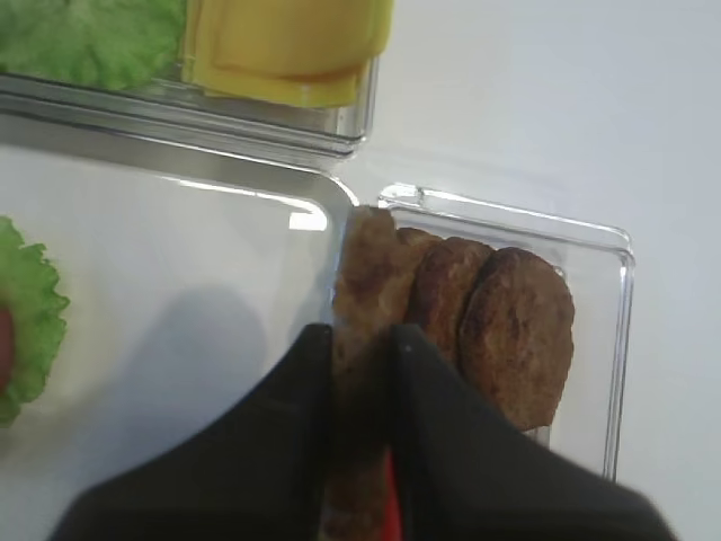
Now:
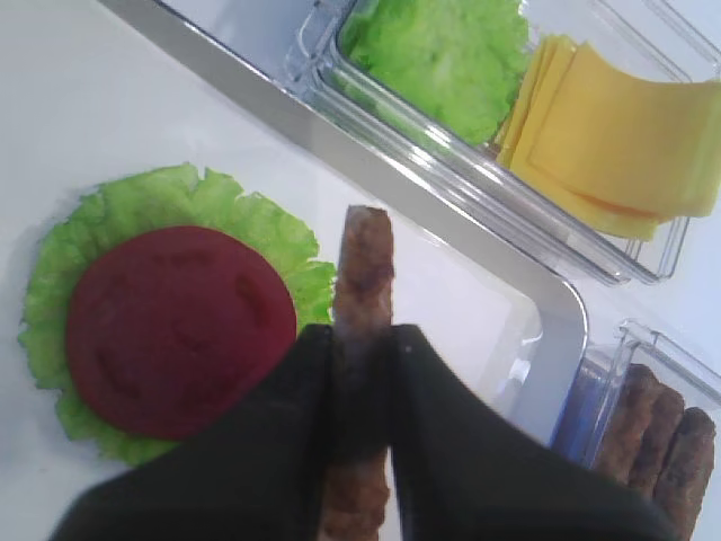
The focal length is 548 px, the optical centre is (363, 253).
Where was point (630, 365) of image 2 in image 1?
hidden
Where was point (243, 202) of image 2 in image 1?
out of view
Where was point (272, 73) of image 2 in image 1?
out of view
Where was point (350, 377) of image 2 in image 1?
moved
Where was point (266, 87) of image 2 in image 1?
out of view
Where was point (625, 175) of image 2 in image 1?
[319, 37]
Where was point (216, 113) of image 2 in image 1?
out of view
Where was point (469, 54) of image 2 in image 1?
out of view
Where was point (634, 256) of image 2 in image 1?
[354, 120]
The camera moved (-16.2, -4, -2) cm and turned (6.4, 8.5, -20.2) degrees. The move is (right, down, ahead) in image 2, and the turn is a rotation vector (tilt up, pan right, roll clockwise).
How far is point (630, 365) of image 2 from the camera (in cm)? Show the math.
Same point in image 1: hidden, so can't triangulate
Depth ≈ 27.1 cm
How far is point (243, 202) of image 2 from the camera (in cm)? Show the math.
Same point in image 1: out of view, so can't triangulate
Depth ≈ 23.7 cm
